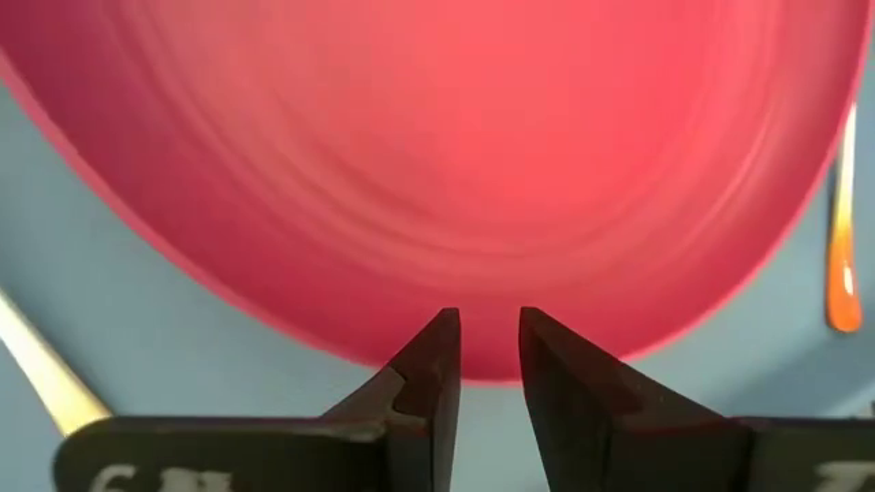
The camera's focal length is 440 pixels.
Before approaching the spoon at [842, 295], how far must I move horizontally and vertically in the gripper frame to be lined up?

Move 166 mm to the right and 29 mm down.

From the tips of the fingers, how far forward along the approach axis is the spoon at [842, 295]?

78 mm ahead.

